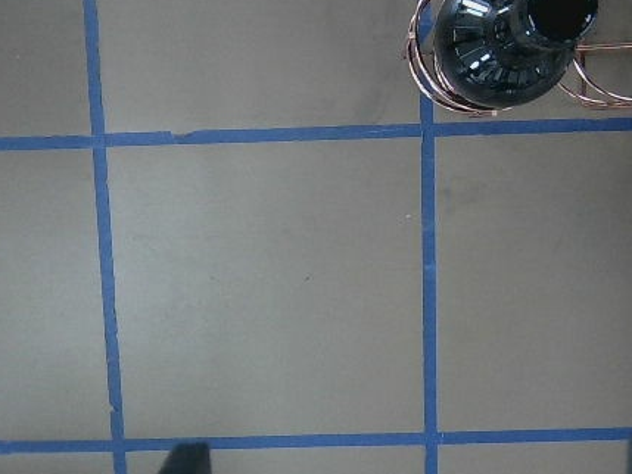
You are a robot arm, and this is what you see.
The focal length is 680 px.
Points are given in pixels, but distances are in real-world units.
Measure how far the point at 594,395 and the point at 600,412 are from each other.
About 1.5 cm.
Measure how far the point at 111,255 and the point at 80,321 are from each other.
About 5.9 cm.
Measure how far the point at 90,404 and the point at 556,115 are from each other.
About 42.1 cm.
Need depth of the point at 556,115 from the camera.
48.6 cm, roughly.
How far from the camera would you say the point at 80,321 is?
It's 54.6 cm away.
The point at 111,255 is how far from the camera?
It's roughly 53.4 cm from the lens.
